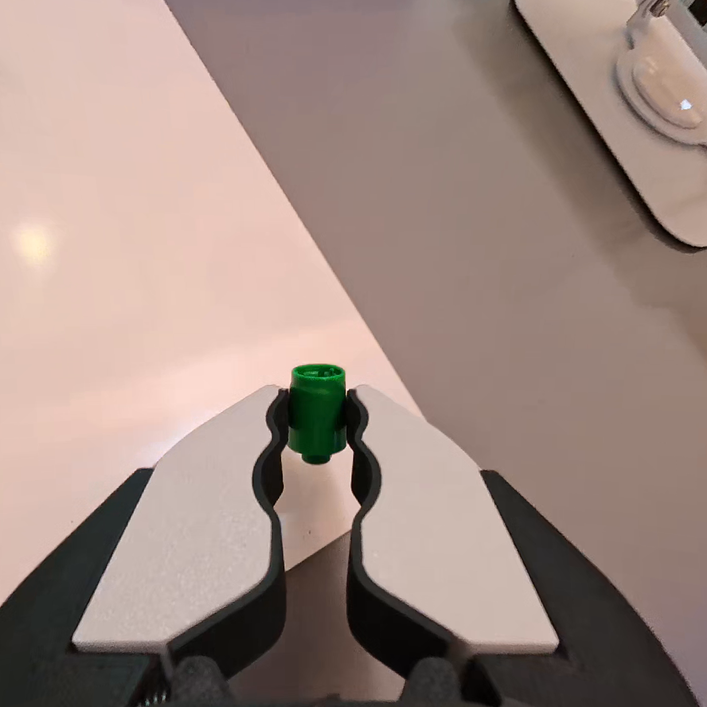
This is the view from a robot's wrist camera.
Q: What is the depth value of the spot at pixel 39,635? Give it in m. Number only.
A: 0.055
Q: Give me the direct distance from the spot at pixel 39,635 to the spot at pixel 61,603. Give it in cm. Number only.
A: 0.5
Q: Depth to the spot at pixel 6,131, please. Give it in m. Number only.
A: 0.181
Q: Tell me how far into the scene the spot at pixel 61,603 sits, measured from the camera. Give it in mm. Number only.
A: 60
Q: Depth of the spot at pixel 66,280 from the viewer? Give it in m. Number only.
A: 0.163
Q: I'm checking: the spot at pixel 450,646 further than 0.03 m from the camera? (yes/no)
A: yes
